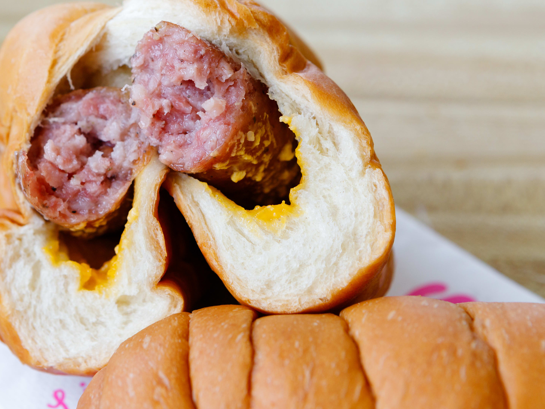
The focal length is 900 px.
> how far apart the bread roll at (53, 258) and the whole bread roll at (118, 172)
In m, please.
0.024 metres.
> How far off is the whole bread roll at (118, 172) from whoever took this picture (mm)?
192 millimetres.
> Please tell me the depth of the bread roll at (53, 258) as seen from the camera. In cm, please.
19.7 centimetres.
